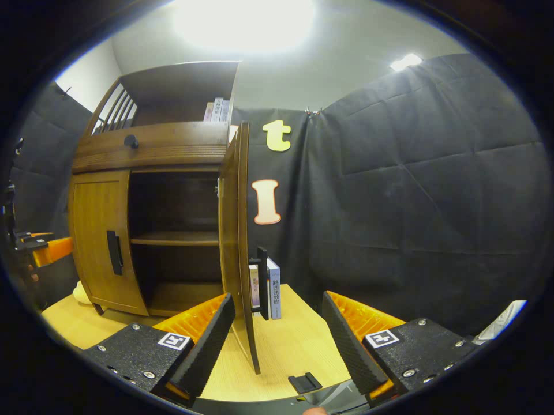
Along the viewing direction, how far away is the surface at (x=386, y=164)?
a. 25.5 in
b. 12.8 in
c. 3.2 in
d. 6.4 in
=> a
camera to the pale table @ (x=288, y=351) longer than camera to the surface at (x=162, y=250)?
a. No
b. Yes
=> a
depth check: the surface at (x=396, y=291) beyond the surface at (x=307, y=272)?
a. Yes
b. No
=> b
depth from camera for the surface at (x=201, y=114)
a. 29.4 in
b. 47.2 in
=> a
If you stretched a string from the pale table @ (x=288, y=351) straight to the surface at (x=307, y=272), how long would it be?
a. 43.0 in
b. 26.7 in
=> b
